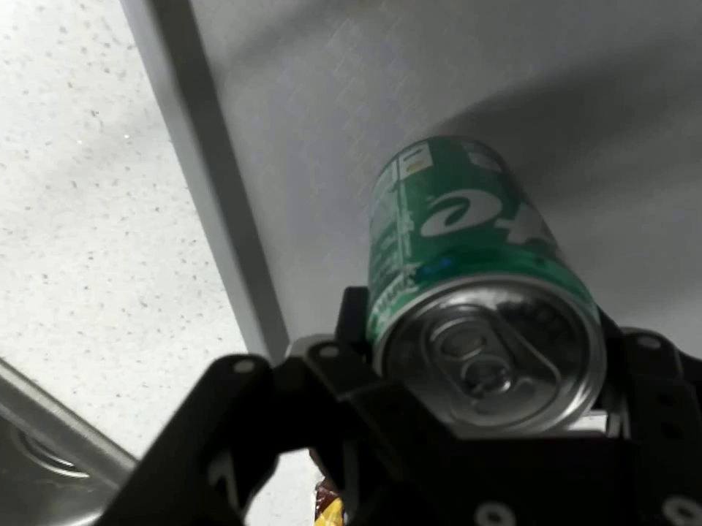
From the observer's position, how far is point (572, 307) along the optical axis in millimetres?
122

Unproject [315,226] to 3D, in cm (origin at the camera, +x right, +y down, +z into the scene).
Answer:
(-1.8, -1.8, 26.6)

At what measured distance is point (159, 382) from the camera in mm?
340

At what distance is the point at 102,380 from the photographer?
341 mm

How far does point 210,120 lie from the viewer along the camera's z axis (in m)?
0.231

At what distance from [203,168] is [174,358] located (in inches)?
5.63

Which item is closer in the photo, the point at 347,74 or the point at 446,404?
the point at 446,404

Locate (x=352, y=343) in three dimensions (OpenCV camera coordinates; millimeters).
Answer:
(0, 20, 135)

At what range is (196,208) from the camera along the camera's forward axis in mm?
266

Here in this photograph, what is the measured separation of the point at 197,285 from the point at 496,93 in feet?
0.598

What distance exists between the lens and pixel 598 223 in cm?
26.0

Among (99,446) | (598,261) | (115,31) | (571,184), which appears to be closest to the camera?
(115,31)

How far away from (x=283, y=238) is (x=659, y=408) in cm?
20.5

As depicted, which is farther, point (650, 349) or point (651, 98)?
point (651, 98)

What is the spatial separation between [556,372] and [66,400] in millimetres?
330

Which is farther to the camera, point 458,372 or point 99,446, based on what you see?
point 99,446

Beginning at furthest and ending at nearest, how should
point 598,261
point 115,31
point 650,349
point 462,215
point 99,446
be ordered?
point 99,446 > point 598,261 > point 115,31 > point 462,215 > point 650,349

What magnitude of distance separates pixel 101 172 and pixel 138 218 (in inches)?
1.10

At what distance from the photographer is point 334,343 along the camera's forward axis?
0.126 m

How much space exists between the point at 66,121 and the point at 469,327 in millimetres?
209

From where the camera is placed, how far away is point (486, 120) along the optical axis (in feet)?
0.761

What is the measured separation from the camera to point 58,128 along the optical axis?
24.5 centimetres

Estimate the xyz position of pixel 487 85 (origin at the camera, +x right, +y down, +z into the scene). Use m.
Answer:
(0.058, -0.075, 0.223)
